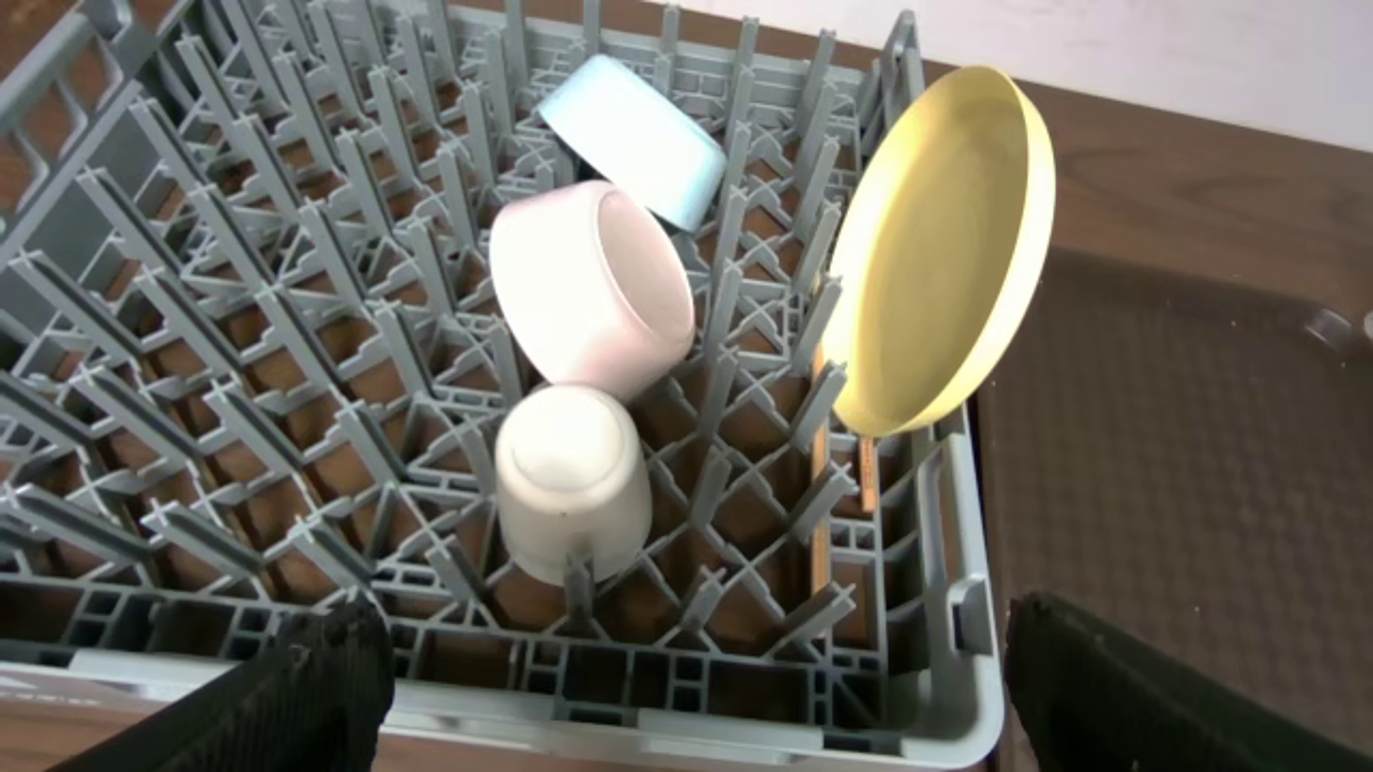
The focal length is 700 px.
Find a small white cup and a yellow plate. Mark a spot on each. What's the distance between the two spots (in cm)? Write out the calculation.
Small white cup: pixel (616, 121), depth ~ 37.1 cm
Yellow plate: pixel (940, 245), depth ~ 36.3 cm
Difference in the image plane ~ 18.3 cm
Depth difference = 37.1 - 36.3 = 0.8 cm
Distance = sqrt(difference in the image plane**2 + depth difference**2) = sqrt(18.3**2 + 0.8**2) = 18.3 cm
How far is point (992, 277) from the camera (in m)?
0.295
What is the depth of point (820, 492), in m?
0.320
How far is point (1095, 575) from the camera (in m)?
0.392
